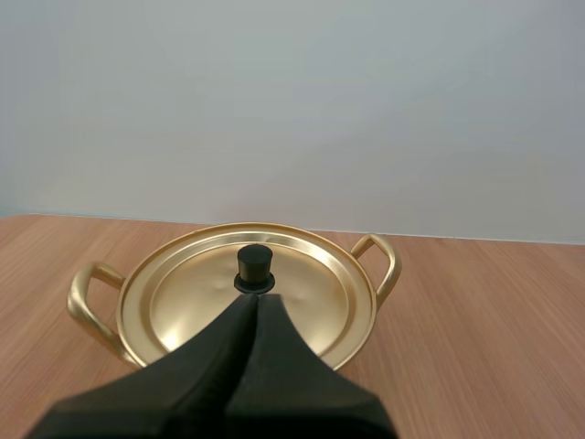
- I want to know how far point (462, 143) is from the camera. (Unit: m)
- 0.397 m.
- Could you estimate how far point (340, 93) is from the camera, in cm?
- 37.1 cm.
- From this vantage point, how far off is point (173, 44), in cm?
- 34.8 cm.
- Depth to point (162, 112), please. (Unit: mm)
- 383 mm.
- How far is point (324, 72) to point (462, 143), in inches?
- 6.8 in.
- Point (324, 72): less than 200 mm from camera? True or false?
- False.
